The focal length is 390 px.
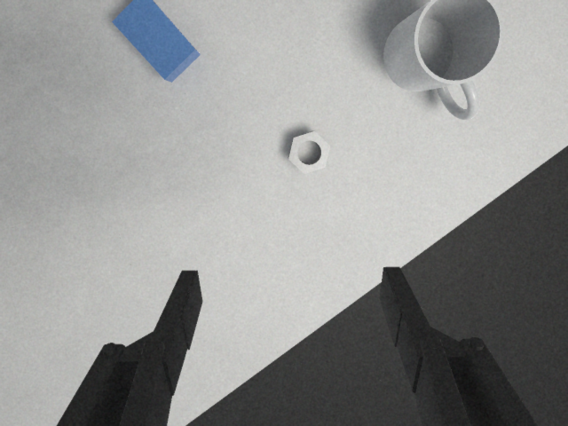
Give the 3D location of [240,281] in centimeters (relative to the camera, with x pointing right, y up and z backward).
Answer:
(-4.9, -7.9, -44.3)

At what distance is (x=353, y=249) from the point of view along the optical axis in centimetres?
44.0

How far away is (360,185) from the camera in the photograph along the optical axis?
422 mm

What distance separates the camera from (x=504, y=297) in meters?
1.39

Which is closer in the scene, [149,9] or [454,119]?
[149,9]

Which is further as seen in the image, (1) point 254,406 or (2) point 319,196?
(1) point 254,406

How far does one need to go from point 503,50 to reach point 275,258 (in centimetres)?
32.4

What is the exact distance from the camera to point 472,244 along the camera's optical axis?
1.34m

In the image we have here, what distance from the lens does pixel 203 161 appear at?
1.343ft

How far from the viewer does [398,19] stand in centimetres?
38.4

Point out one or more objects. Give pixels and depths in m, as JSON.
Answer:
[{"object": "block", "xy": [156, 38], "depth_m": 0.352}, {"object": "mug", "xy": [445, 50], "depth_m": 0.389}, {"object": "nut", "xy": [317, 161], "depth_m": 0.397}]

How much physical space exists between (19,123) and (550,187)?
1.48 m

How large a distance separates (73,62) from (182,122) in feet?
0.39

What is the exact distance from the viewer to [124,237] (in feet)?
1.39

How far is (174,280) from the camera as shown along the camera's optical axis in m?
0.44

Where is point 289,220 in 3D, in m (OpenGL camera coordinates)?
(0.006, -0.008, -0.428)

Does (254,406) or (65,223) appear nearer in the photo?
(65,223)

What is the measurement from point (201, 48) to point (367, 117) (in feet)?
0.60
